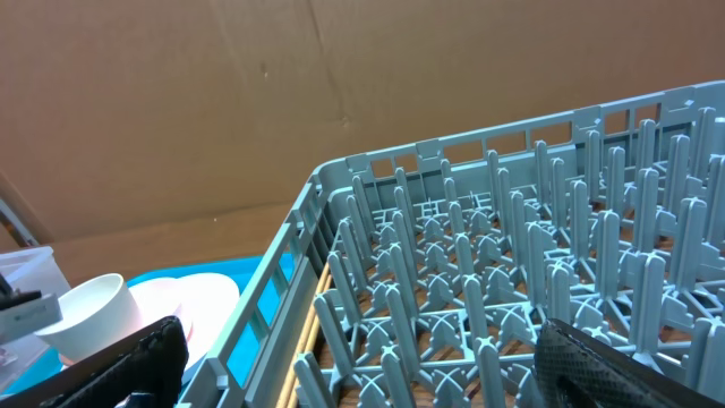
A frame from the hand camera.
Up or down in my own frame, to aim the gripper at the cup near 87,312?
down

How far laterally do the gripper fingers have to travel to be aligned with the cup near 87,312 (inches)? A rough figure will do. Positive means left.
9

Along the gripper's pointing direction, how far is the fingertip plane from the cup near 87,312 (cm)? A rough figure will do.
18

